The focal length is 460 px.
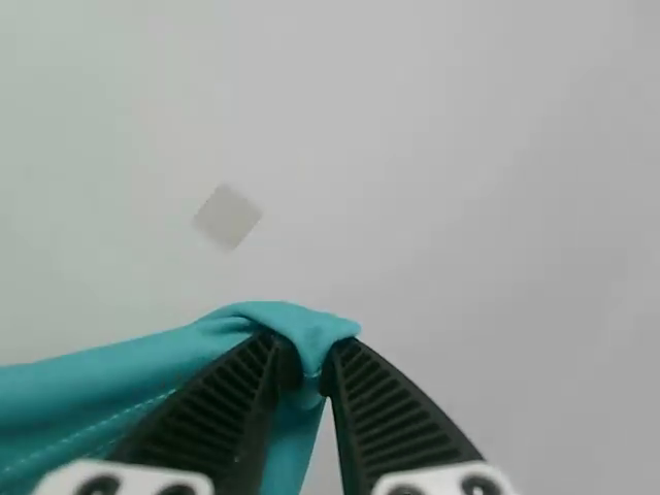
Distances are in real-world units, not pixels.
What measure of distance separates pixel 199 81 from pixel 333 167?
0.088 metres

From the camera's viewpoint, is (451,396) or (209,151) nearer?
(209,151)

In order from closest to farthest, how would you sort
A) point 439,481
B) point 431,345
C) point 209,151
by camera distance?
point 439,481
point 209,151
point 431,345

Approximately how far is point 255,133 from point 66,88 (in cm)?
9.8

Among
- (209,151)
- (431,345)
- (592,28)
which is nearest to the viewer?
(209,151)

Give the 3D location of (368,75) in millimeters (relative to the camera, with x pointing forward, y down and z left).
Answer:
(285, -105, -17)

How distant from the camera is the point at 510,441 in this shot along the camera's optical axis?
1.010 ft

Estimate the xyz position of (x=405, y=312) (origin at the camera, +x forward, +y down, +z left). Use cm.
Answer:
(28.9, 4.0, -4.1)

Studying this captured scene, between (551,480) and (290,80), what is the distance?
0.311 metres

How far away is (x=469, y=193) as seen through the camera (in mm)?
301

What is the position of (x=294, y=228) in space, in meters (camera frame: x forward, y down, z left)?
(0.272, -0.012, 0.027)

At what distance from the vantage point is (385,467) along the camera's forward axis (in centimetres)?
8.1

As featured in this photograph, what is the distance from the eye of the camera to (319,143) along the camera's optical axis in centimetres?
27.7

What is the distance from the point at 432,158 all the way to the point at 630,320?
18.6cm

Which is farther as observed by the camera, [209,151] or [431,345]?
[431,345]

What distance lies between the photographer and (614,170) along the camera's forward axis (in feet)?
1.077

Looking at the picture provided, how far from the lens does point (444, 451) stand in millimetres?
84

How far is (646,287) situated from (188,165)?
0.320m

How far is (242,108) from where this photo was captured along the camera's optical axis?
26.6 cm

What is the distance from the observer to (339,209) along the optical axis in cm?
27.9

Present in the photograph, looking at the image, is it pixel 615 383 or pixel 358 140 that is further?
pixel 615 383

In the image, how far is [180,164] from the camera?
0.841 feet

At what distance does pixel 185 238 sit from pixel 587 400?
0.287 metres
